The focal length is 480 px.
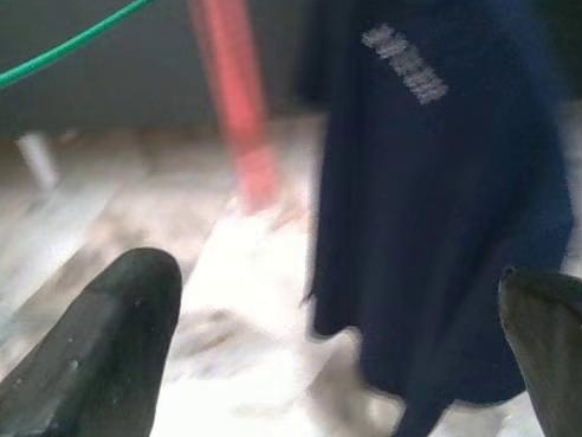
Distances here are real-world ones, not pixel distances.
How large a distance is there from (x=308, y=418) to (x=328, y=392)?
0.199 ft

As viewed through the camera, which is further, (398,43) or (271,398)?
(271,398)

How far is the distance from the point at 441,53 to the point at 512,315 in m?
0.286

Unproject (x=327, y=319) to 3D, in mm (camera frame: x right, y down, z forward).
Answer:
(56, 153, 738)

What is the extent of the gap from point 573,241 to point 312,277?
0.412 metres

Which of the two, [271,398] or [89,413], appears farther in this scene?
[271,398]

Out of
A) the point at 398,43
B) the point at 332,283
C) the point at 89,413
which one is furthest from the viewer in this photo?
the point at 332,283

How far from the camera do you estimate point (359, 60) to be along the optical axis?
16.44 inches

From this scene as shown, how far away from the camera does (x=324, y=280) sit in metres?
0.661

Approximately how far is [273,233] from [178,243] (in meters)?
0.231

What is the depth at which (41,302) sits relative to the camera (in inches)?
41.38

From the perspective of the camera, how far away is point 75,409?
58mm

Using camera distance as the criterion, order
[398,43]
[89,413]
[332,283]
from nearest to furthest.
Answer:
[89,413] → [398,43] → [332,283]

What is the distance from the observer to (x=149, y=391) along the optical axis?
0.084 metres

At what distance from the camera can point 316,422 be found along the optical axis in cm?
84.5

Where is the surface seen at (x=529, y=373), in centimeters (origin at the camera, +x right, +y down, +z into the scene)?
(4.5, 2.9, 9.0)

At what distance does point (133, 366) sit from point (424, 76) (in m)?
0.340

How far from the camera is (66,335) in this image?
0.219 ft

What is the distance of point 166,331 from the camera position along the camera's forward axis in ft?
0.306

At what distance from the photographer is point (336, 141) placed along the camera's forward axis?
486mm

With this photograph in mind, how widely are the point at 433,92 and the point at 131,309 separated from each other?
1.087 ft

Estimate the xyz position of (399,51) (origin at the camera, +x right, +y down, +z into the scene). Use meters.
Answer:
(0.084, -0.130, 0.376)
